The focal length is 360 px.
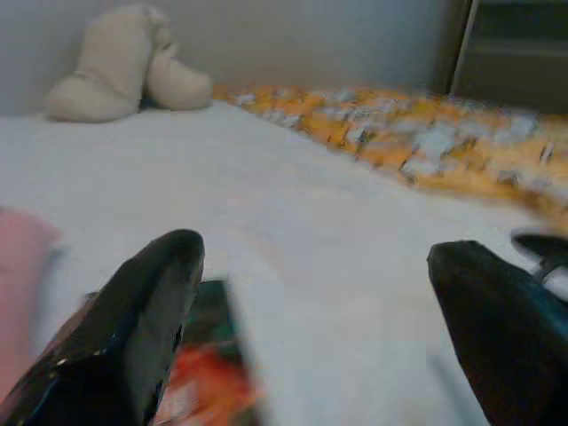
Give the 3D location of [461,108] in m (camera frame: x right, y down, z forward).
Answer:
(0.593, -0.355, 1.225)

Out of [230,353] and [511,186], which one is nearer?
[230,353]

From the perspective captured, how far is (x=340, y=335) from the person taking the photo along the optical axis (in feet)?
1.195

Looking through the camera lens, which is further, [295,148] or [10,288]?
[295,148]

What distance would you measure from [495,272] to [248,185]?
23.73 inches

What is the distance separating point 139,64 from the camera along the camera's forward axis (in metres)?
1.031

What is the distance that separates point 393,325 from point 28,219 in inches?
15.30

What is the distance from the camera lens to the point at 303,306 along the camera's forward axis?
0.396 metres

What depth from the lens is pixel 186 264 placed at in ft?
0.298

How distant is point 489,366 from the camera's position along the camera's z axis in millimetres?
74

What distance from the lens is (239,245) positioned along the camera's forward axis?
1.607ft

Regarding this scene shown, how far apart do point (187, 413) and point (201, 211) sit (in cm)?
33.3

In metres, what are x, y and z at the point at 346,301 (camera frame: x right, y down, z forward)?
(0.066, 0.101, 0.407)

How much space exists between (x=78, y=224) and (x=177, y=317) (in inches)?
20.34

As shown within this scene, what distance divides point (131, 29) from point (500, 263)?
45.64 inches

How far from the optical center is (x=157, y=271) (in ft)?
0.248

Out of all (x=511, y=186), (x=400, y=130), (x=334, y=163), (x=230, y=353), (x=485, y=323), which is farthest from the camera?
(x=400, y=130)

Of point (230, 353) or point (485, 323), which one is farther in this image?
point (230, 353)

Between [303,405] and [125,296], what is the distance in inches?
11.10

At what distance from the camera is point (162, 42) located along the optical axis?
42.12 inches

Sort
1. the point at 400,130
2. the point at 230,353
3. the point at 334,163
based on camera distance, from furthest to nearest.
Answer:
the point at 400,130 > the point at 334,163 > the point at 230,353

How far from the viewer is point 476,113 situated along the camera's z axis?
46.62 inches

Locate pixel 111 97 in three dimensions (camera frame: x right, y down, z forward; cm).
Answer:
(-48.9, -31.9, 99.0)
